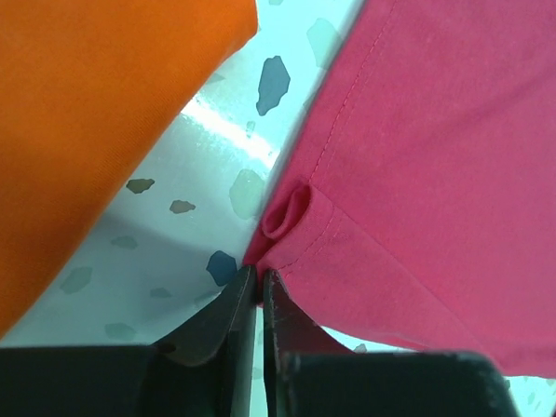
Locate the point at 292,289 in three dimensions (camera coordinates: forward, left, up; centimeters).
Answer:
(15.7, -0.6, -3.5)

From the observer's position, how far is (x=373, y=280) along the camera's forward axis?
177 millimetres

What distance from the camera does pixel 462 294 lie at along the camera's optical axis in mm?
220

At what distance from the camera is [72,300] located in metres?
0.123

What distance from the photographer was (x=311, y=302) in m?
0.162

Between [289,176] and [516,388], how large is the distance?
0.287 metres

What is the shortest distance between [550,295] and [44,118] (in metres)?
0.334

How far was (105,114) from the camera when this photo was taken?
86 millimetres

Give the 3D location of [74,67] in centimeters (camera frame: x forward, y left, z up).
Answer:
(8.1, 4.5, 3.2)

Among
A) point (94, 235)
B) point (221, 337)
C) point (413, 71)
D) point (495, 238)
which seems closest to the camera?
point (221, 337)

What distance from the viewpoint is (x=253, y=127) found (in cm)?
13.7

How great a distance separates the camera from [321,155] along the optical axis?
151mm

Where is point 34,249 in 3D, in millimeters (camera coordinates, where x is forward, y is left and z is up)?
(86, 58, -10)

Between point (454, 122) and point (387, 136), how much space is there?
0.042m

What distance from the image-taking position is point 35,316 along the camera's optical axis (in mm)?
119

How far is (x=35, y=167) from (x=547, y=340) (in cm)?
36.0

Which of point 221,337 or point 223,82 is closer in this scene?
point 221,337

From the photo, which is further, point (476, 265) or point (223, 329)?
point (476, 265)

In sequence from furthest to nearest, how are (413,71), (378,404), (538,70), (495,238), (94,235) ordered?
(495,238), (538,70), (413,71), (94,235), (378,404)

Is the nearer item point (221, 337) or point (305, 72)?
point (221, 337)

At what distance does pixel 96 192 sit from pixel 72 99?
22 mm

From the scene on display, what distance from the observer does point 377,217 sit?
0.173m
